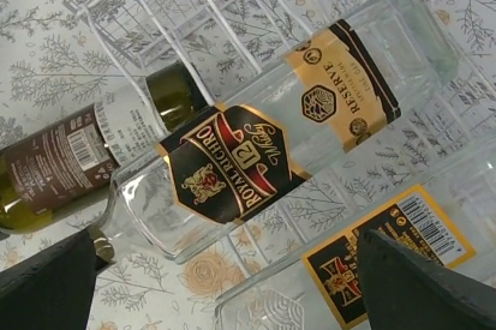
1. Side offset from my fingertips to the brown label @ (348, 96)? I need it in centimeters.
right 6.5 cm
2. What's the range from the camera to the wine bottle @ (54, 172)? I need it in centimeters.
approx. 35.6 cm
3. What lateral correction lines the TCP up with the wine bottle @ (54, 172)? I need it in centimeters.
left 13.0 cm
